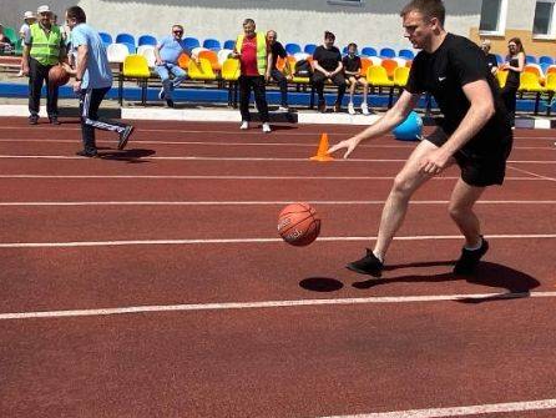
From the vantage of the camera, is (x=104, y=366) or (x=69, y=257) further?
(x=69, y=257)

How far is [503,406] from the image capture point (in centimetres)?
425

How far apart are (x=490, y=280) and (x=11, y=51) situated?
720 inches

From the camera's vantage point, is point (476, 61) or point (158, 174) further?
point (158, 174)

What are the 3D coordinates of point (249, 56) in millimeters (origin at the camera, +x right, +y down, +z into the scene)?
(-514, -2752, 13739)

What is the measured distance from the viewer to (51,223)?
7.41 meters

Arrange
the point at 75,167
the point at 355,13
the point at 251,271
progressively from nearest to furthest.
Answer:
the point at 251,271
the point at 75,167
the point at 355,13

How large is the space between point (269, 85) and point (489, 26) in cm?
1279

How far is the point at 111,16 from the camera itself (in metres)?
23.4

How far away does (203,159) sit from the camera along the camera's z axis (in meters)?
11.6

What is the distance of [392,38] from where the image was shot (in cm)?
2677

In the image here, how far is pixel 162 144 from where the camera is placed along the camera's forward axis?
12.7 metres

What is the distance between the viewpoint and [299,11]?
25.6 m

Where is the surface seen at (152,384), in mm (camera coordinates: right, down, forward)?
(-688, 955, 4224)

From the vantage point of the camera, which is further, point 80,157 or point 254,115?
point 254,115

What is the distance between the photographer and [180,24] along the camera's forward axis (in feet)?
79.7

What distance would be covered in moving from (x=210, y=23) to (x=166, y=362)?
2141 cm

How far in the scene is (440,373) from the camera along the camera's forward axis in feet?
15.1

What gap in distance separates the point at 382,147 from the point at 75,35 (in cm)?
605

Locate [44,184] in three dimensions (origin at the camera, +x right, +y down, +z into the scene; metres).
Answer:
(-2.82, -0.30, 9.14)

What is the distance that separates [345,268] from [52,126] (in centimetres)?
860

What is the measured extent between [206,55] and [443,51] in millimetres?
13737

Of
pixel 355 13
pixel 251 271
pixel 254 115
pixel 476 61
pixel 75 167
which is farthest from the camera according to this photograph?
pixel 355 13
